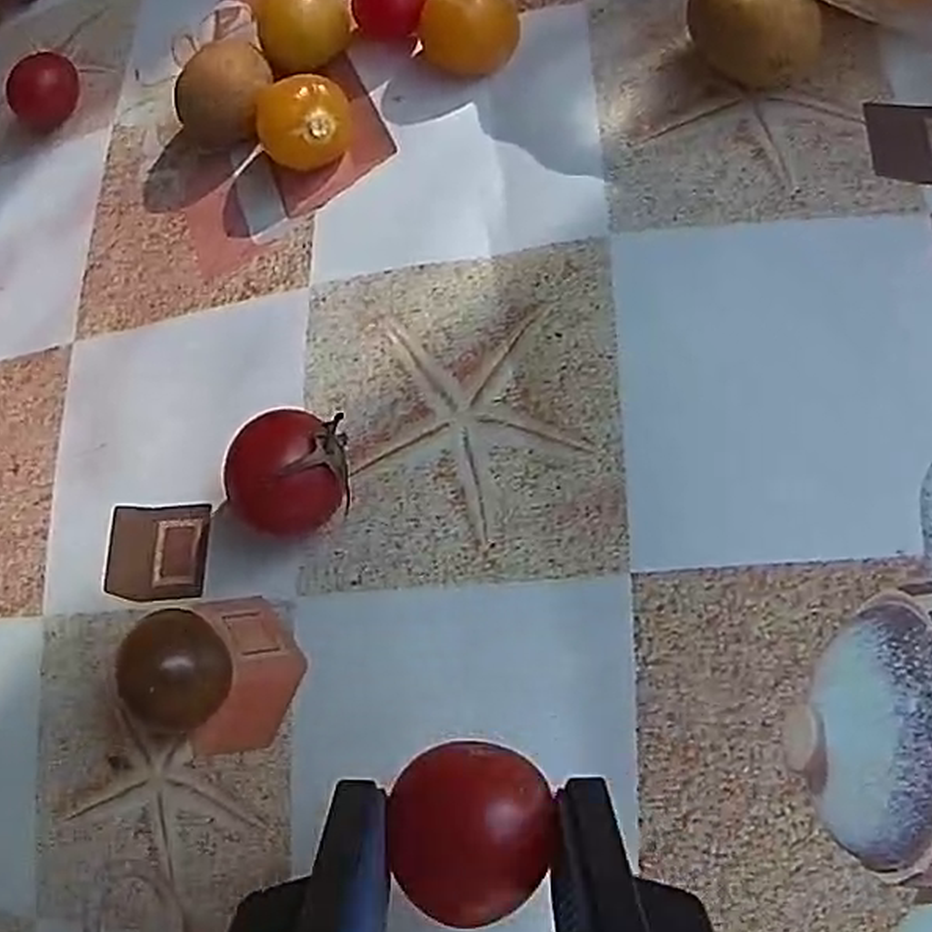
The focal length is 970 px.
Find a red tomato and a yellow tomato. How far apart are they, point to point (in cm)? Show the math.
Red tomato: pixel (292, 457), depth ≈ 16.5 cm
Yellow tomato: pixel (466, 25), depth ≈ 18.2 cm
Difference across the image ≈ 10.1 cm
Depth difference = 18.2 - 16.5 = 1.7 cm
Distance = sqrt(difference across the image^2 + depth difference^2) = sqrt(10.1^2 + 1.7^2) = 10.2 cm
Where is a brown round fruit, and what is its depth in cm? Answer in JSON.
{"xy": [753, 25], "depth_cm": 15.5}
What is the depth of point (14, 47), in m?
0.254
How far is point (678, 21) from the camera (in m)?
0.183
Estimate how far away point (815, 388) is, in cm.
16.0
